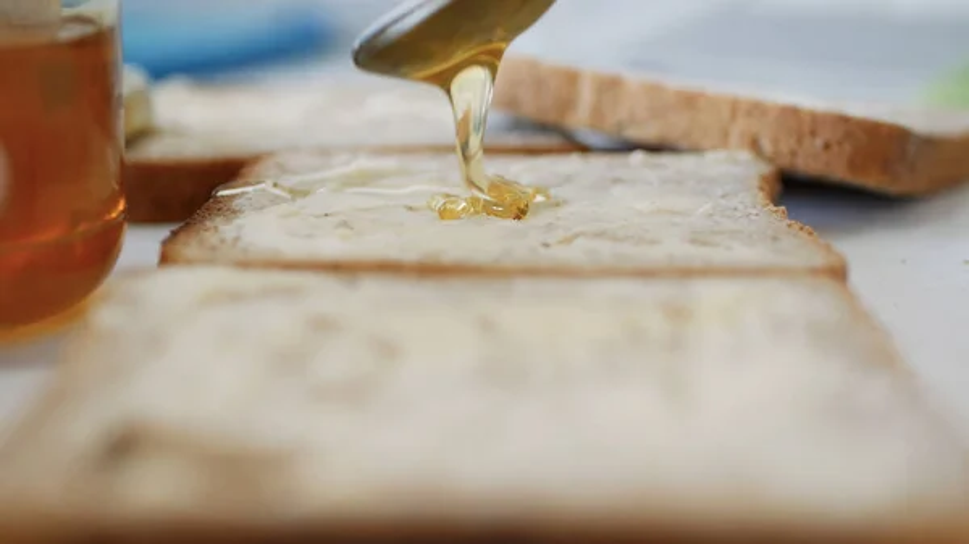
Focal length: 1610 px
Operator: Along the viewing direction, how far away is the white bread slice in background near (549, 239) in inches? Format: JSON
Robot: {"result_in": 9.9}
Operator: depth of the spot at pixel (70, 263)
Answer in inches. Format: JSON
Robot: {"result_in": 10.0}
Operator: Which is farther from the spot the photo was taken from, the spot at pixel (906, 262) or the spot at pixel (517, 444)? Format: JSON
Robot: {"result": "spot at pixel (906, 262)"}
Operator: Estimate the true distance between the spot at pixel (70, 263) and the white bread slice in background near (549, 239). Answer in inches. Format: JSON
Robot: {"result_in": 3.0}
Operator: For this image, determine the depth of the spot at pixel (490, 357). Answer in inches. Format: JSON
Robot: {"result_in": 8.2}
